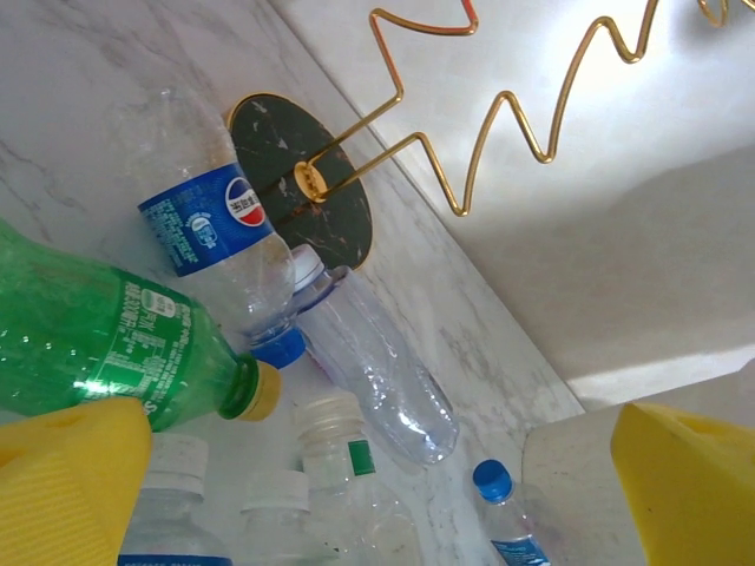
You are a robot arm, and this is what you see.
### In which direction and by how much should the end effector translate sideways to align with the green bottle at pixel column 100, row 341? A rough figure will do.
Measured sideways from the fingers, the position of the green bottle at pixel column 100, row 341 is 9 cm left.

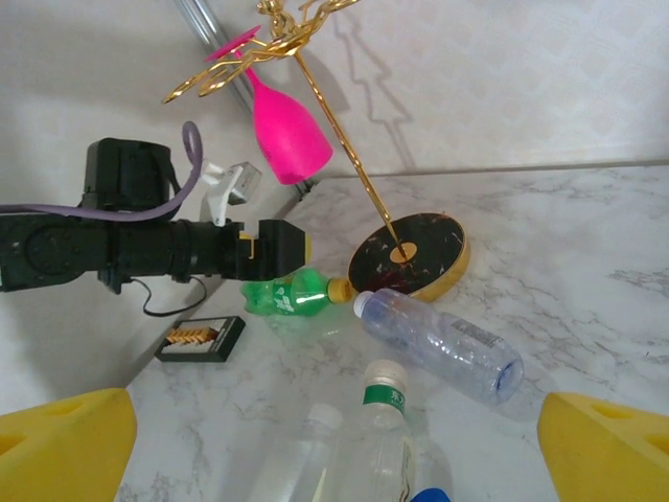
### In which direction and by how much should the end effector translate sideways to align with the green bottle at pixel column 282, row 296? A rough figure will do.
Measured sideways from the fingers, the position of the green bottle at pixel column 282, row 296 is 7 cm left.

